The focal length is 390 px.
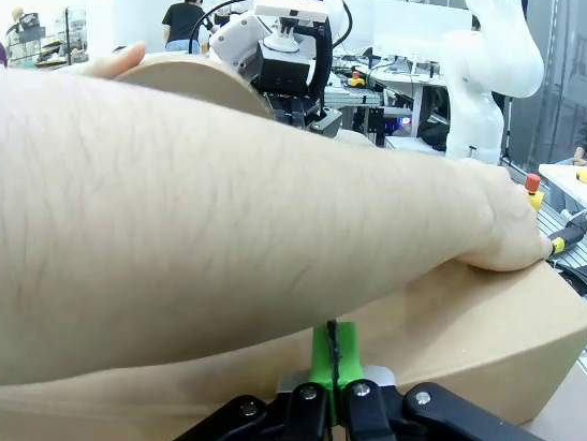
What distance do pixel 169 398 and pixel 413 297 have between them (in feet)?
0.443

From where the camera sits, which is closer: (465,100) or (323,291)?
(323,291)

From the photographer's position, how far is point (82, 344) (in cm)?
8.0

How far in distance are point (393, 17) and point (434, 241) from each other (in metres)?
2.358

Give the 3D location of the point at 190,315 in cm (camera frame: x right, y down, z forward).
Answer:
(-2.6, 2.4, 9.3)

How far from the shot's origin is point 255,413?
94mm

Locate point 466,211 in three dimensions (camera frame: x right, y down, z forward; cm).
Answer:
(7.9, -0.4, 16.5)

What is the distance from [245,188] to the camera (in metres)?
0.096

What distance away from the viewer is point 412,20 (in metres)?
2.046

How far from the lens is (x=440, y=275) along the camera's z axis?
220 millimetres

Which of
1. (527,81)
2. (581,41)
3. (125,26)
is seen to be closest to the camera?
(527,81)

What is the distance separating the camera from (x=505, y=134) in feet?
11.066

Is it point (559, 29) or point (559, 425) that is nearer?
point (559, 425)

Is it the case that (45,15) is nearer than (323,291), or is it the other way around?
(323,291)

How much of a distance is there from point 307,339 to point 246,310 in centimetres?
8.0

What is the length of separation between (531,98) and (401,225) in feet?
12.574

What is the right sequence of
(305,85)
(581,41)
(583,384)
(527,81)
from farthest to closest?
(581,41)
(527,81)
(305,85)
(583,384)

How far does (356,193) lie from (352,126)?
2.413m

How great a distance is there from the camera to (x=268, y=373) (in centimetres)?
15.5

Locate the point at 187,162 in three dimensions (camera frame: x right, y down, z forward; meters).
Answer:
(-0.025, -0.014, 0.089)

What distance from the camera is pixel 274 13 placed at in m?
0.353

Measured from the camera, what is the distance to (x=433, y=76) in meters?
2.163

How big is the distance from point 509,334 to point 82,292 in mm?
194
